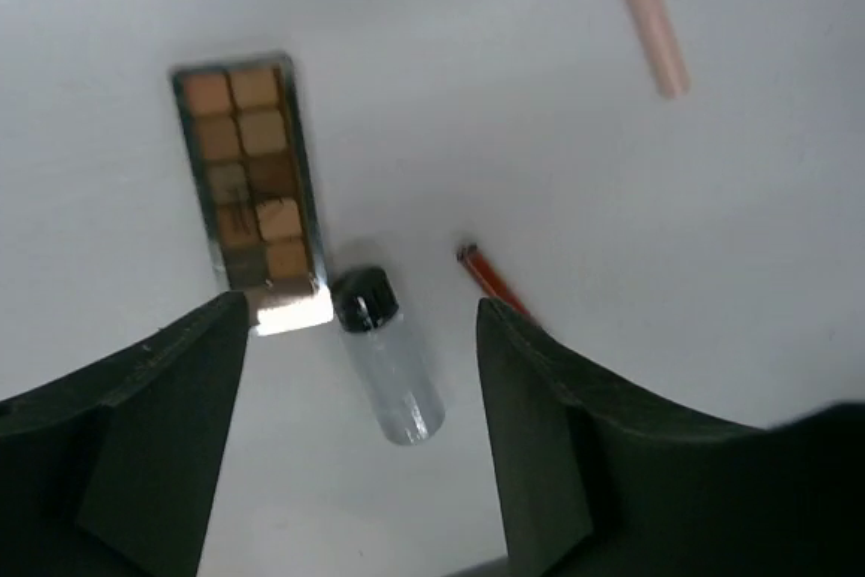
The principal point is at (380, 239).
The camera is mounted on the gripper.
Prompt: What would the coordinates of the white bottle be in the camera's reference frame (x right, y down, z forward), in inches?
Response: (0.1, 2.1, 11.0)

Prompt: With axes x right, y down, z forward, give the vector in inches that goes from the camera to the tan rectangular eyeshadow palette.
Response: (-2.4, -2.2, 10.0)

